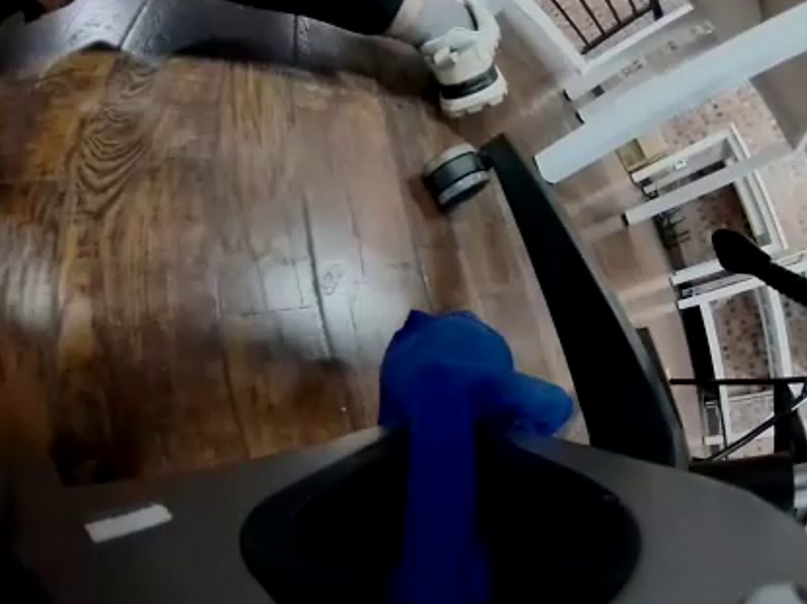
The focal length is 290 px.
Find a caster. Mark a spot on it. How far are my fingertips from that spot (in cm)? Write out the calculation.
Where the fingertips would meet: pixel (425, 419), depth: about 10.7 cm
Caster: pixel (459, 169), depth: about 27.6 cm
Ahead = object depth - fingertip depth = 27.6 - 10.7 = 16.9 cm
Right of the fingertips: about 2.3 cm
Down from the fingertips: about -16.3 cm
Total distance = sqrt(ahead^2 + right^2 + down^2) = sqrt(16.9^2 + 2.3^2 + (-16.3)^2) = 23.6 cm
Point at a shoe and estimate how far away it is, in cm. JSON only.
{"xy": [463, 57], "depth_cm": 30.5}
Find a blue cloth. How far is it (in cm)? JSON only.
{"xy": [450, 381], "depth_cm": 9.4}
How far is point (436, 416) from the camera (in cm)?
8.8
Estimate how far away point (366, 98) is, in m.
0.297
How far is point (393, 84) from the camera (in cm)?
33.7
